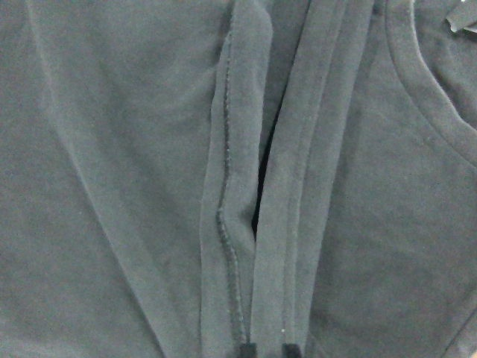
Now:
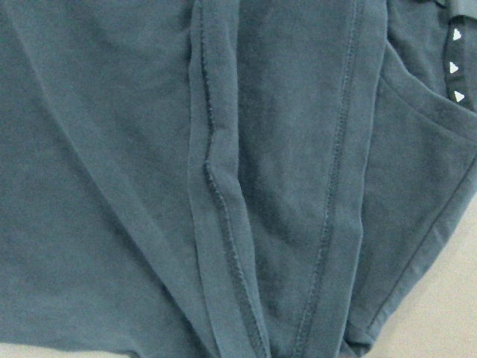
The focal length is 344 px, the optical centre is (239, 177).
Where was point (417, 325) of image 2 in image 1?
out of view
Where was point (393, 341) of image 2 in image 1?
out of view
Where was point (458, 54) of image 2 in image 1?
out of view
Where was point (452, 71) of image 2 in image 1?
out of view
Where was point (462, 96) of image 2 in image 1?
out of view
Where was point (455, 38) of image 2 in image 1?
out of view
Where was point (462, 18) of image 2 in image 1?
out of view
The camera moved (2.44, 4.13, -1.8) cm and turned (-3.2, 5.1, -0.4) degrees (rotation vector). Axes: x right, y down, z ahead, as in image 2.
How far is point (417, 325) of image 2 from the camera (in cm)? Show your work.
Match in image 1: out of view, so can't triangulate
Depth by eye ≈ 20.0 cm
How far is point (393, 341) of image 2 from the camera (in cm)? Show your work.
Match in image 1: out of view, so can't triangulate
Depth by eye ≈ 19.9 cm
